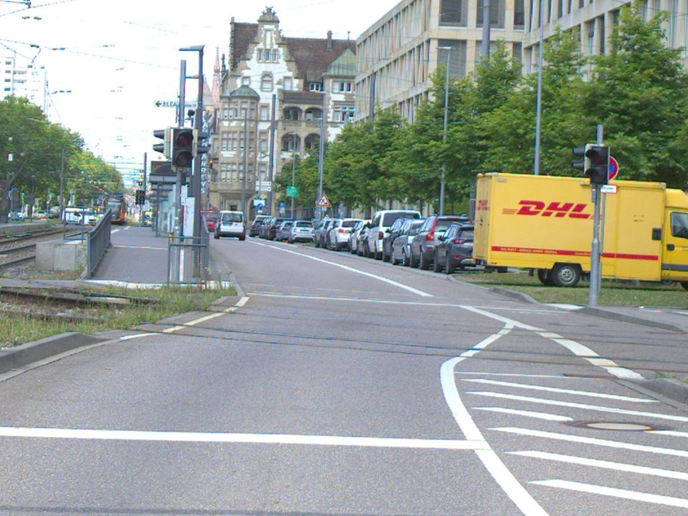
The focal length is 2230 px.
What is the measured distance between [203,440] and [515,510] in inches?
132

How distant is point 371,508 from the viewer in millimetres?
11253

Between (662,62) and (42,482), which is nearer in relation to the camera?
(42,482)

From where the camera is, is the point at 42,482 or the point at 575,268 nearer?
the point at 42,482

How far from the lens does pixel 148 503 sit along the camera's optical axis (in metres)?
11.1

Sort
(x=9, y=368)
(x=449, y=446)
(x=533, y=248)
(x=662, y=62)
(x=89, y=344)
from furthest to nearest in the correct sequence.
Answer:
1. (x=662, y=62)
2. (x=533, y=248)
3. (x=89, y=344)
4. (x=9, y=368)
5. (x=449, y=446)

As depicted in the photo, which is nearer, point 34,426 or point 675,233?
point 34,426

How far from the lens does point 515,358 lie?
2385 cm

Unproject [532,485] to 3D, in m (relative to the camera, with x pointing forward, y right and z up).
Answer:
(12.32, 1.03, -1.24)

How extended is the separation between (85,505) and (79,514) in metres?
0.30

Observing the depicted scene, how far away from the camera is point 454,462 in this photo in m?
13.4

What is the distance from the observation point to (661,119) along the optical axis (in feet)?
205

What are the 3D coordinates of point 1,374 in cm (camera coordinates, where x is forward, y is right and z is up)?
(1798, -277, -94)

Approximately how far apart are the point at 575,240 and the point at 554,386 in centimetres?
3730

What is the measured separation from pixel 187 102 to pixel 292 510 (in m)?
35.5

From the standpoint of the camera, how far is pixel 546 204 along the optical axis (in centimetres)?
5644

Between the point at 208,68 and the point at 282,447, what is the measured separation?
1168 inches

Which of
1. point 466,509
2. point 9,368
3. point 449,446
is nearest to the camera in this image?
point 466,509

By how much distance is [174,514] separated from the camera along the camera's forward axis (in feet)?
35.5

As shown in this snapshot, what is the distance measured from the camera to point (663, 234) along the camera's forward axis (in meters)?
56.7

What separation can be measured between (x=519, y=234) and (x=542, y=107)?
1787 centimetres

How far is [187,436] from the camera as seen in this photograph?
14346 millimetres

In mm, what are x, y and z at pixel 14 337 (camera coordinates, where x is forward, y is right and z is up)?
(20737, -3073, -740)
